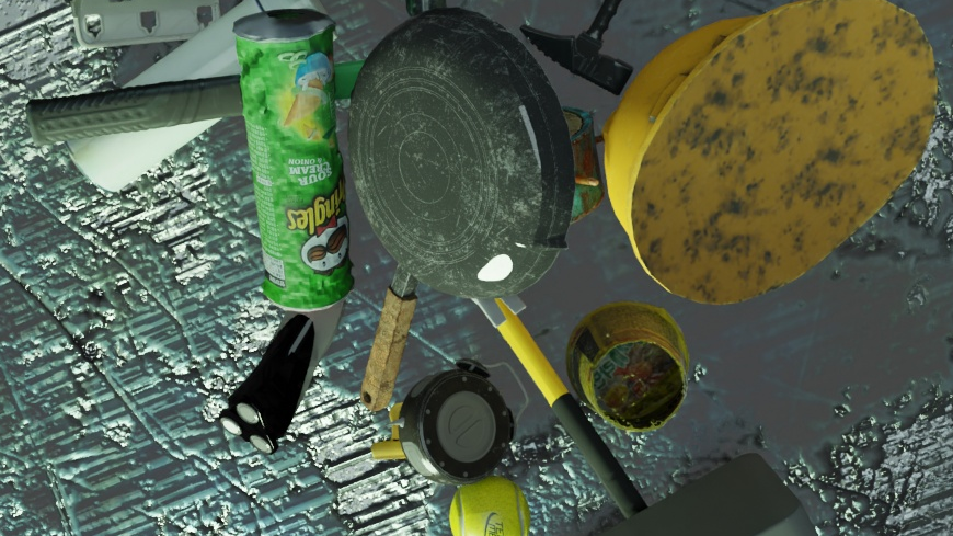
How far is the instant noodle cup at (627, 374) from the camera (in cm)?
77.3
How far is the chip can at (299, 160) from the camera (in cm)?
74.6
